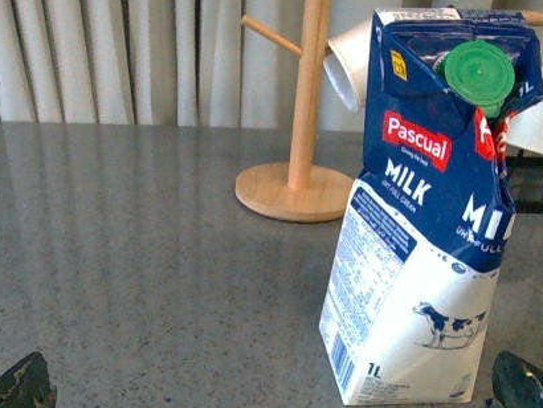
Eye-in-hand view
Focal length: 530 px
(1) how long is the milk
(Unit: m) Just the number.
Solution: 0.200
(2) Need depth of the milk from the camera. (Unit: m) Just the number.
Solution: 0.241
